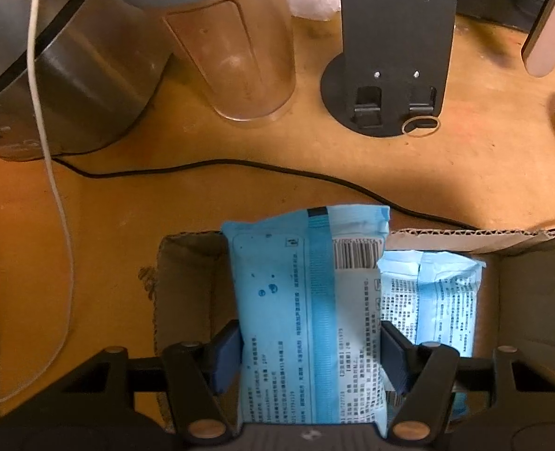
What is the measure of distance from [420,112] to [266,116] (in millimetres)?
113

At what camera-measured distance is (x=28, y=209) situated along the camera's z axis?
0.971 ft

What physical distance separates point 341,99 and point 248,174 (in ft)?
0.31

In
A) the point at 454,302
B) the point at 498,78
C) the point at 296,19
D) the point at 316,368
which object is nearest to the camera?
the point at 316,368

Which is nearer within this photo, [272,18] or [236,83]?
[272,18]

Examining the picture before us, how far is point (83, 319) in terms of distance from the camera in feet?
0.87

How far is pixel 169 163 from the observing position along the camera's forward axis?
0.909 ft

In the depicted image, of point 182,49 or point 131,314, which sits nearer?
point 182,49

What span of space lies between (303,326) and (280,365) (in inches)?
0.69

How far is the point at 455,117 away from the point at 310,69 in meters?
0.13

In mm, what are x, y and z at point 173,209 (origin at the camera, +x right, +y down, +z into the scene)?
(-83, -13, 268)

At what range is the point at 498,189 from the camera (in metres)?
0.23

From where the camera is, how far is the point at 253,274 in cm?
12.8

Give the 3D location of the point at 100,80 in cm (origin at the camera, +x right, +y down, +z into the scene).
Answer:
(-11.9, -9.6, 19.5)

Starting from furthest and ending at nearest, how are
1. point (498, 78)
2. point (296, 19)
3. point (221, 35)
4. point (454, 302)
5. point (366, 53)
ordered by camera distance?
1. point (296, 19)
2. point (498, 78)
3. point (454, 302)
4. point (366, 53)
5. point (221, 35)

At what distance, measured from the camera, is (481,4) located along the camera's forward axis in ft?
0.77

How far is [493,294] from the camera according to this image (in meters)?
0.21

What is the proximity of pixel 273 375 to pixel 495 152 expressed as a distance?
0.24 m

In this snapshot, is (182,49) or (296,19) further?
(296,19)

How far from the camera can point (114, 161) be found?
11.29 inches

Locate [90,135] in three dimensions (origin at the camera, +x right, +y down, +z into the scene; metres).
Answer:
(-0.143, -0.069, 0.231)

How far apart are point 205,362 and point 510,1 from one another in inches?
14.37

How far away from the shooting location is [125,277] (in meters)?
0.26
